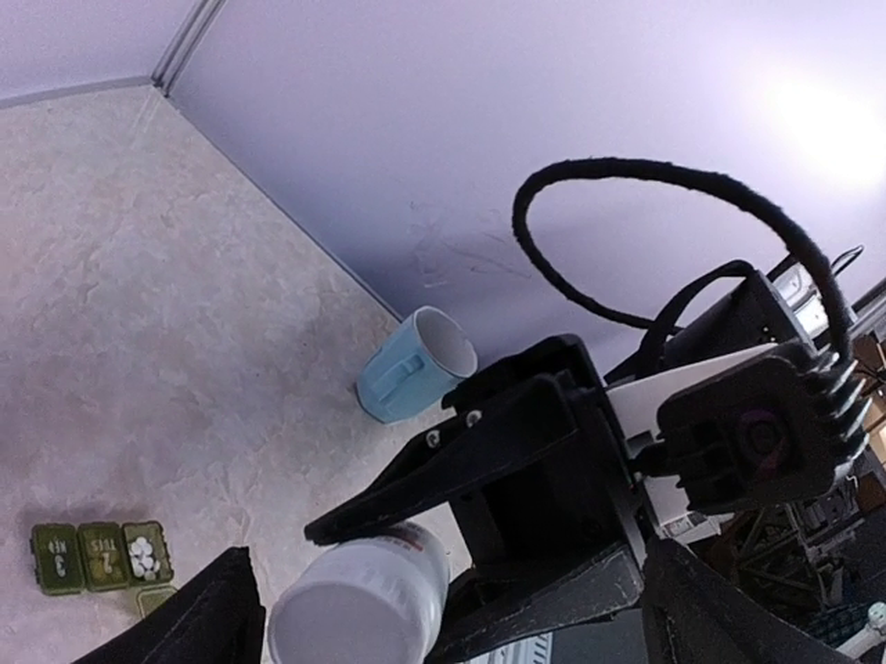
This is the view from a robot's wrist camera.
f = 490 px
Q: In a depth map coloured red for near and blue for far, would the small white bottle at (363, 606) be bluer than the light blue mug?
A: no
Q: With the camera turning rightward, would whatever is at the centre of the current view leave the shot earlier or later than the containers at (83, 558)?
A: later
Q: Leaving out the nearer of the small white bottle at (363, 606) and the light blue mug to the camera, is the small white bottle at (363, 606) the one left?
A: no
